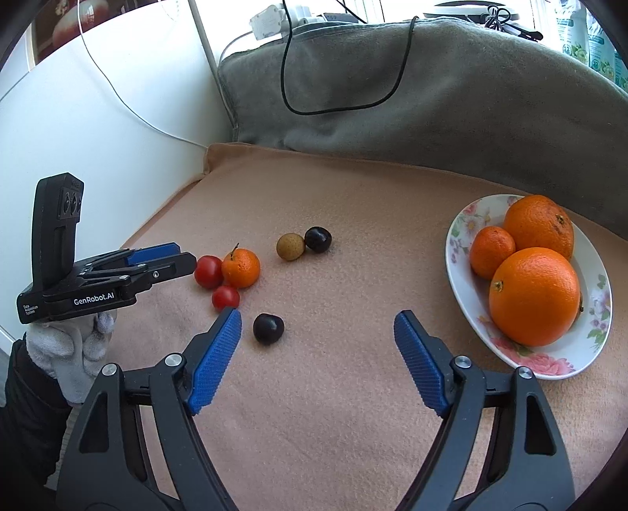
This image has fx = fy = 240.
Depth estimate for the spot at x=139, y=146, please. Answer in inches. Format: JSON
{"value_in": 11.6}

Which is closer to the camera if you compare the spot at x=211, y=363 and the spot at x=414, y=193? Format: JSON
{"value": "spot at x=211, y=363"}

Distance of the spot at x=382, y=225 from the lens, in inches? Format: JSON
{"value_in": 9.2}

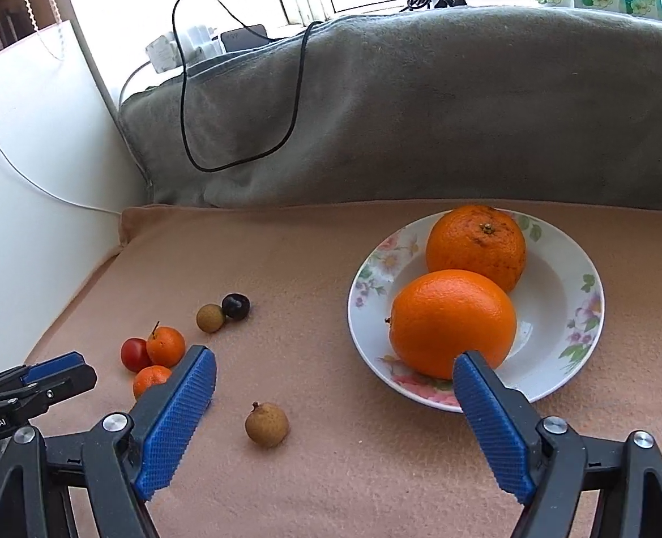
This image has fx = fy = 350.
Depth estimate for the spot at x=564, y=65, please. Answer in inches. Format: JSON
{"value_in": 7.3}

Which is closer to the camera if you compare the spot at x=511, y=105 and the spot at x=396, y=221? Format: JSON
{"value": "spot at x=511, y=105"}

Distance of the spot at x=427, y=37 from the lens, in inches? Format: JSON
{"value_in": 8.6}

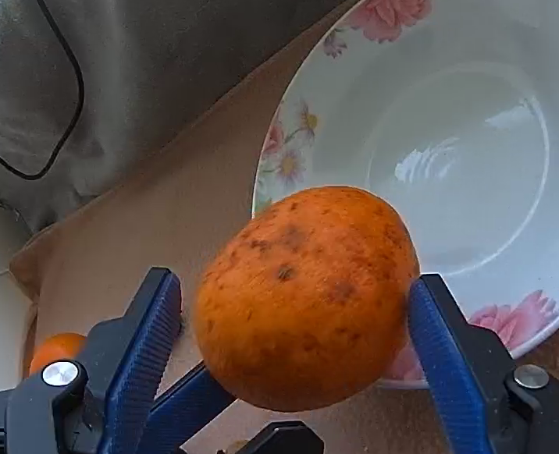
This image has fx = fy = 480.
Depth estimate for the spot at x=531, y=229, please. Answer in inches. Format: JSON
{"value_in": 5.9}

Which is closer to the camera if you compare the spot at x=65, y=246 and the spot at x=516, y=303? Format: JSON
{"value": "spot at x=516, y=303"}

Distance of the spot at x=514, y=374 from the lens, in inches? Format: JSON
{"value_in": 3.1}

